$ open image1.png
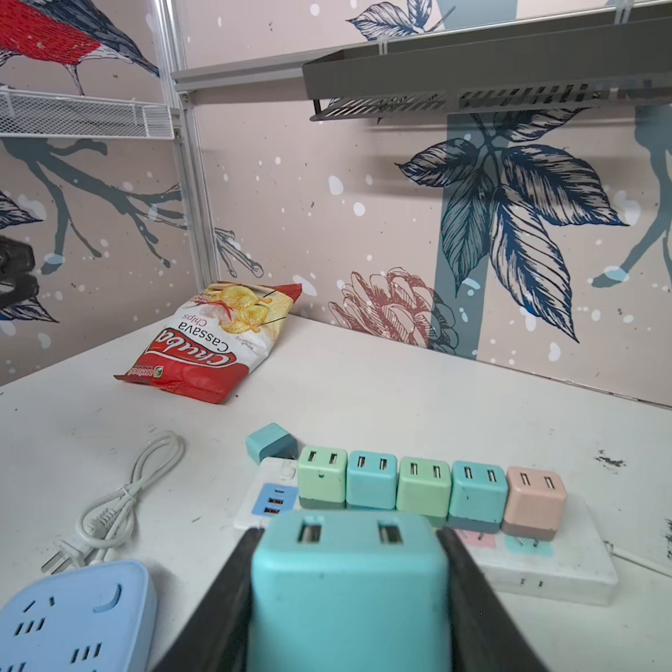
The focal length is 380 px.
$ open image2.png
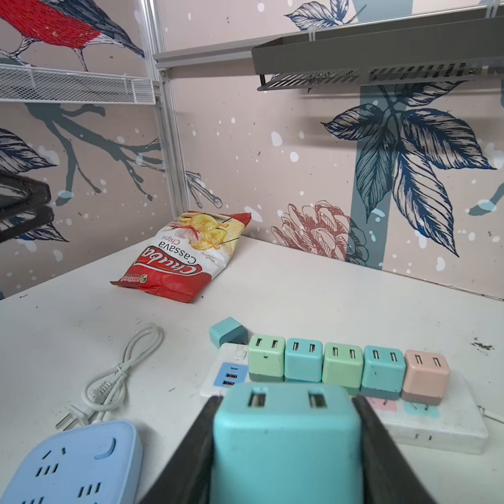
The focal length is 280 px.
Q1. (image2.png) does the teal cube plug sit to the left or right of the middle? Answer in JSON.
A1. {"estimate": "right"}

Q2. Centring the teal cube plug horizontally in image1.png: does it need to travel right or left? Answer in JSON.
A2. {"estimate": "left"}

